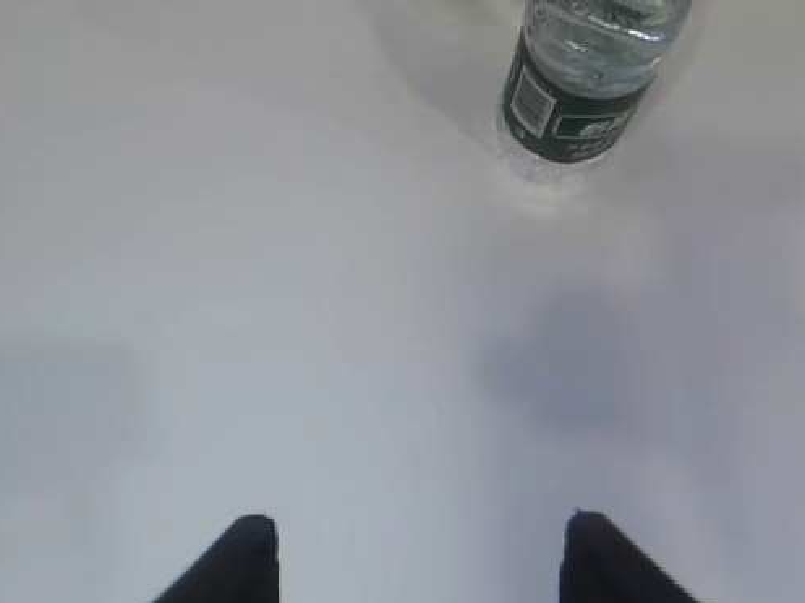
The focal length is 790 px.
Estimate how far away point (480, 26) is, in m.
0.415
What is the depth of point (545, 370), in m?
0.376
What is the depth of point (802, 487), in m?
0.370
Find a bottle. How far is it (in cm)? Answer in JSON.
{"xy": [588, 55], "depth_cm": 30.5}
